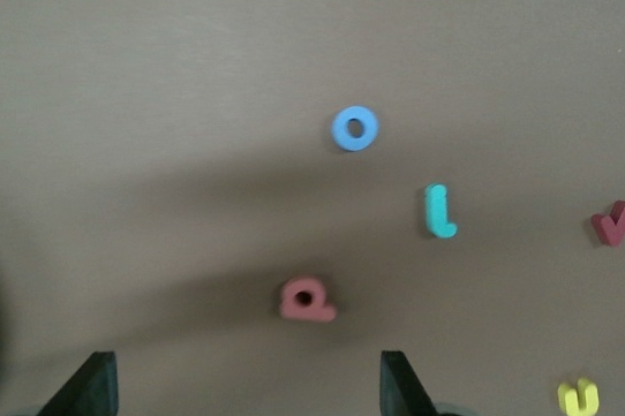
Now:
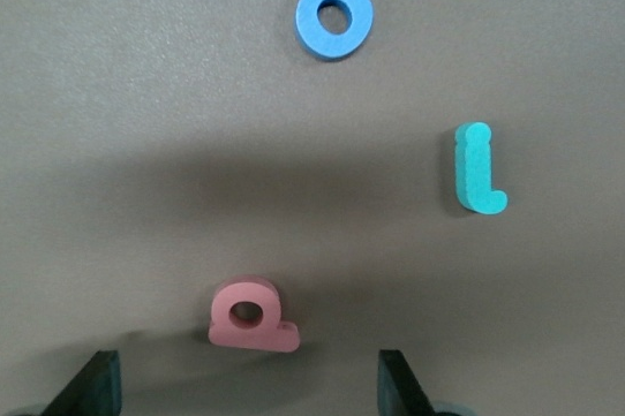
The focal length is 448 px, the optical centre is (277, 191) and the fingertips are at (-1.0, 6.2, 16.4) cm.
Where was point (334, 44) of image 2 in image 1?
[355, 143]
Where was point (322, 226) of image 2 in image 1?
[347, 244]
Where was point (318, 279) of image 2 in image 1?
[346, 276]
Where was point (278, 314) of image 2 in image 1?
[322, 299]
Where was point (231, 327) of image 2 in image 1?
[294, 306]
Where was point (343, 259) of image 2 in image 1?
[360, 264]
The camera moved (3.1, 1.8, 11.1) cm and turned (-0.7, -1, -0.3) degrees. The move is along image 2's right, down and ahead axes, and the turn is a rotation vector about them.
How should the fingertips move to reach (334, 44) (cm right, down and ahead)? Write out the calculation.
In image 1: (355, 143)
Lens distortion: small
With the camera's turn undone = (355, 143) rotated by (0.7, 1, 0.3) degrees = (363, 138)
Shift in y = 138 - 44 = 94 px
Pixels from centre = 138 - 191 = -53 px
Depth = (focal length * move down - pixels from centre * move ahead) / shift = (448 * 1.8 - (-53) * 11.1) / 94 = (806.4 - (-588.3)) / 94 = 1394.7 / 94 = 14.8 cm
Right of the camera = (x - centre x) * depth / focal length = (334 - 277) * 14.8 / 448 = 1.9 cm
Down from the camera = (y - centre y) * depth / focal length = (44 - 191) * 14.8 / 448 = -4.9 cm
Offset = (right, down, depth) - fingertips = (1.9, -4.9, 14.8) - (-1.0, 6.2, 16.4) = (2.9, -11.1, -1.6) cm
Is that point where the fingertips would close? no
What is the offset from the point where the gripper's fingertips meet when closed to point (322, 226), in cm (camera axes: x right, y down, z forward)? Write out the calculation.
In image 1: (347, 244)
Lens distortion: small
With the camera's turn undone = (347, 244) rotated by (0.7, 1, 0.3) degrees = (355, 239)
Shift in x = 355 - 322 = 33 px
Pixels from centre = 355 - 277 = 78 px
Depth = (focal length * move right - pixels from centre * move ahead) / shift = (448 * 3.1 - 78 * 11.1) / 33 = (1388.8 - 865.8) / 33 = 523 / 33 = 15.8 cm
Right of the camera = (x - centre x) * depth / focal length = (322 - 277) * 15.8 / 448 = 1.6 cm
Down from the camera = (y - centre y) * depth / focal length = (226 - 191) * 15.8 / 448 = 1.2 cm
Offset = (right, down, depth) - fingertips = (1.6, 1.2, 15.8) - (-1.0, 6.2, 16.4) = (2.6, -5.0, -0.6) cm
Is that point where the fingertips would close? no
